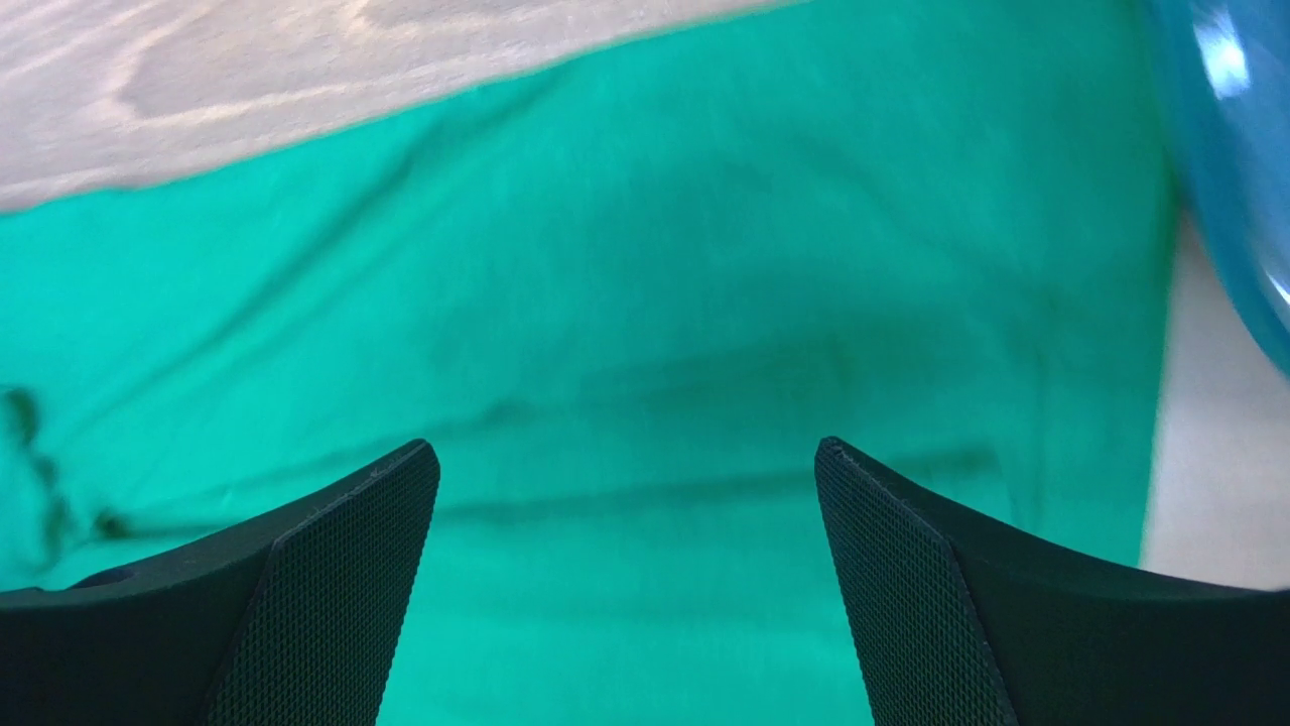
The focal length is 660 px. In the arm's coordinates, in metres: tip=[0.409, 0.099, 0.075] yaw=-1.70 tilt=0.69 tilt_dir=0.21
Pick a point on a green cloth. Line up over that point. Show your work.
Green cloth: pixel (781, 230)
Where the gripper would land: (680, 392)
Error right in the image: about 0.030 m
Error up in the image: about 0.049 m
Image right, in the arm's axes = (cos(yaw), sin(yaw)) = (cos(-1.70), sin(-1.70)) = (-0.129, -0.992)
Image up, in the arm's axes = (-sin(yaw), cos(yaw)) = (0.992, -0.129)
Move = error right * image right + error up * image up = 0.030 * (-0.129, -0.992) + 0.049 * (0.992, -0.129) = (0.045, -0.036) m
Target = tip + move = (0.409, 0.099) + (0.045, -0.036) = (0.454, 0.063) m
Distance to move = sqrt(0.045^2 + (-0.036)^2) = 0.058 m
Lined up already (within 0.02 m)? 0.058 >= 0.02, so no
